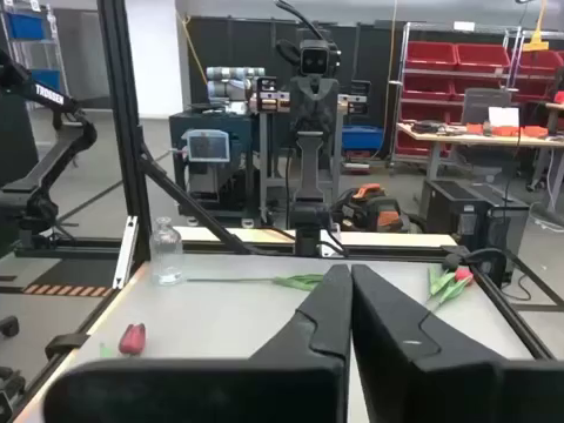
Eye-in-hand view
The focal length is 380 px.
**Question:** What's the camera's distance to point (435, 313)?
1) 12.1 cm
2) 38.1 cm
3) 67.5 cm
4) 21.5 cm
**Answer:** 3)

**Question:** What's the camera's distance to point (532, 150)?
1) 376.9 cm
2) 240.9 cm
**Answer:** 1)

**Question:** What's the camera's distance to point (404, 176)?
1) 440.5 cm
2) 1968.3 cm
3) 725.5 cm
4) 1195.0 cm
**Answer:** 1)

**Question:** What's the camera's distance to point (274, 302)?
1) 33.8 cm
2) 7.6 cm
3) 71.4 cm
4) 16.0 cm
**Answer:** 3)

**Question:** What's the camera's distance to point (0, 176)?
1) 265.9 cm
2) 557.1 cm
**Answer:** 1)

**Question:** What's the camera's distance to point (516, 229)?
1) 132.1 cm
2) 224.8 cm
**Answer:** 2)

